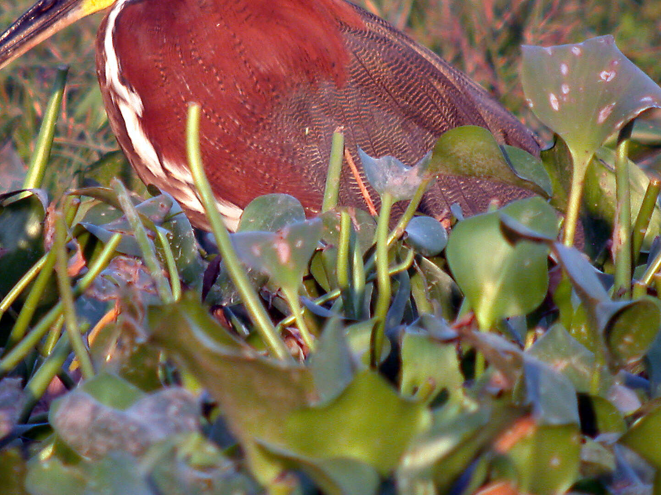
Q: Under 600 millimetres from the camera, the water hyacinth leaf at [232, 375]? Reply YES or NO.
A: NO
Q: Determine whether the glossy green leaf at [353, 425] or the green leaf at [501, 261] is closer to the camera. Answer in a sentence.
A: Of the green leaf at [501, 261] and the glossy green leaf at [353, 425], the one nearer the lens is the glossy green leaf.
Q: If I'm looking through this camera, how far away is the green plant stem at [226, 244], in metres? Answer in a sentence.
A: The green plant stem at [226, 244] lies at roughly 0.889 metres from the camera.
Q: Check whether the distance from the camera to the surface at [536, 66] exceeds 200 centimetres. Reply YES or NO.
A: NO
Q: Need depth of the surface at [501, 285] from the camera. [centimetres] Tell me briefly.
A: The depth of the surface at [501, 285] is 92.6 centimetres.
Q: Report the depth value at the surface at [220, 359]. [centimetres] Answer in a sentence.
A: The distance from the camera to the surface at [220, 359] is 76.9 centimetres.
